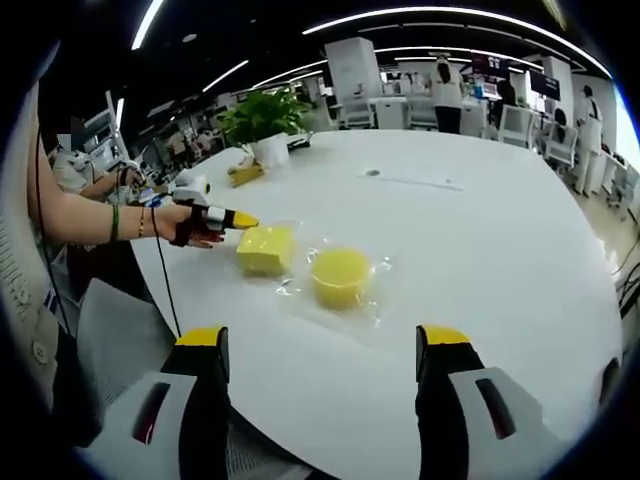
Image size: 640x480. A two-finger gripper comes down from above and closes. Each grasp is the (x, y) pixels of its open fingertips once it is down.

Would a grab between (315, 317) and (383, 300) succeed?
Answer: No

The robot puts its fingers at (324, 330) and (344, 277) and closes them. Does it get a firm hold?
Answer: No

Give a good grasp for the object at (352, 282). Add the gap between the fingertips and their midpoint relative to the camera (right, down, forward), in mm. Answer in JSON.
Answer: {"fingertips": [[312, 287], [373, 273]], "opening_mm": 90, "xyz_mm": [30, 63, 292]}

